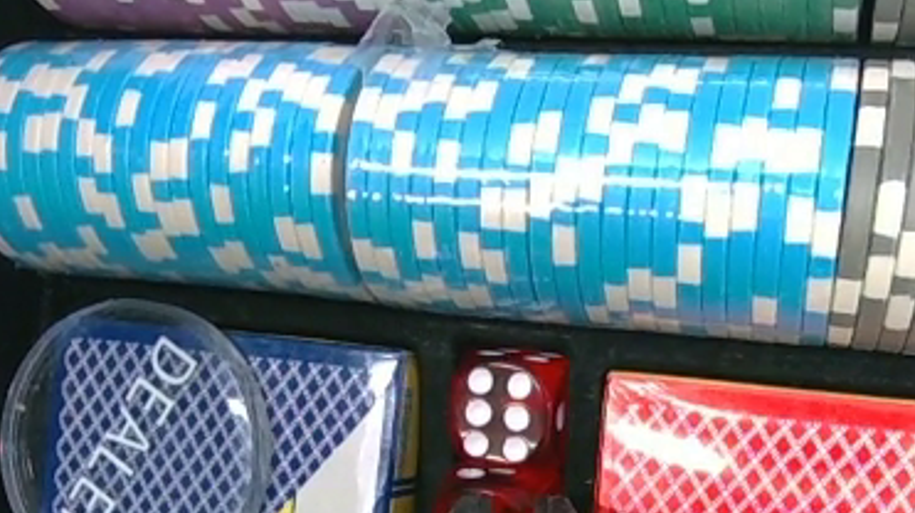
**Question:** How wide is the red die @ (509, 395) from the gripper's point of view (cm)?
**Answer:** 1.8

**Question:** From this vantage point, how far off is the red die @ (509, 395) (cm)?
**Answer:** 15.1

